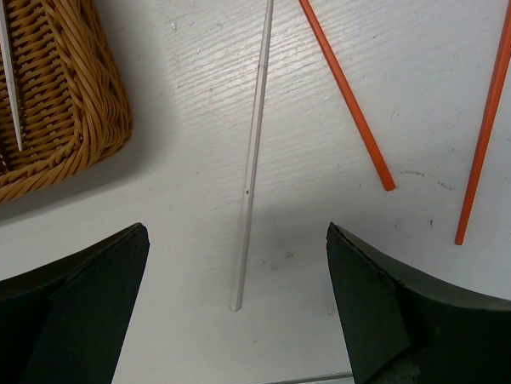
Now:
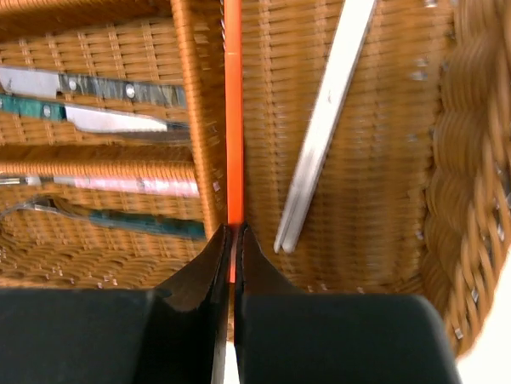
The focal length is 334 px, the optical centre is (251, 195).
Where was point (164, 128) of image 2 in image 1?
out of view
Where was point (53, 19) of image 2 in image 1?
out of view
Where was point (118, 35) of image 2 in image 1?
out of view
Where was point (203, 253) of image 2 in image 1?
on the gripper
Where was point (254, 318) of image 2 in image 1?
on the gripper
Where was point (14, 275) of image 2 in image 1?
out of view
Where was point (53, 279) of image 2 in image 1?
out of view
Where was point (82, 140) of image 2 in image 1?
out of view
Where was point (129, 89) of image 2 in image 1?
out of view
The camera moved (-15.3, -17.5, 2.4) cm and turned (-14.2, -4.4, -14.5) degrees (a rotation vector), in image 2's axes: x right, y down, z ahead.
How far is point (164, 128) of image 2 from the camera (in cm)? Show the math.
In image 1: out of view, so can't triangulate
Depth by eye ≈ 21.6 cm
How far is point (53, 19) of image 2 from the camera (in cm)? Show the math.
In image 1: out of view, so can't triangulate
Depth by eye ≈ 18.0 cm
